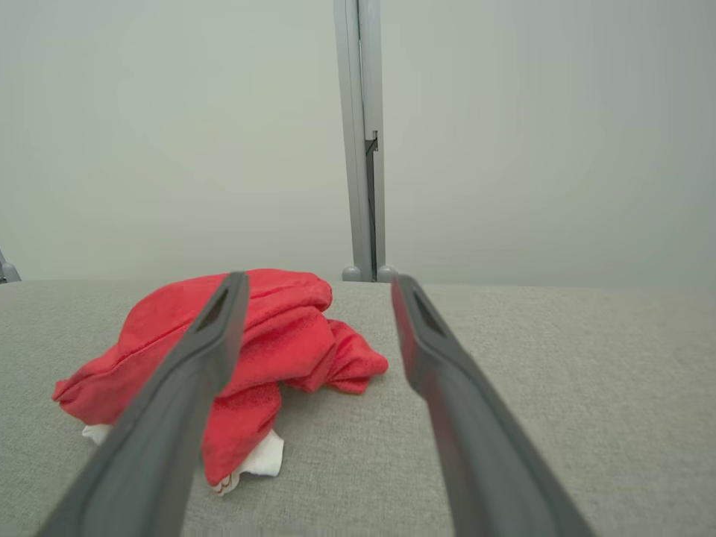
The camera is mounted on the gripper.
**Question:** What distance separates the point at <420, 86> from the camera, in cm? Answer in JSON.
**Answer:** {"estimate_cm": 58.0}

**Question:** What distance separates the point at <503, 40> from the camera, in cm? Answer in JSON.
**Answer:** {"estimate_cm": 53.6}

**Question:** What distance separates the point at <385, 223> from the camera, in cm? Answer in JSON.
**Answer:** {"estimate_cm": 69.2}

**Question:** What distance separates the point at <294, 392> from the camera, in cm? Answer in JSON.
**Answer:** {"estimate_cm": 26.8}

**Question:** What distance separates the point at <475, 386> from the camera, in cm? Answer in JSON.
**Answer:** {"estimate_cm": 7.3}

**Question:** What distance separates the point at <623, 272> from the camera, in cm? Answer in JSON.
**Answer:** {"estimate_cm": 66.0}

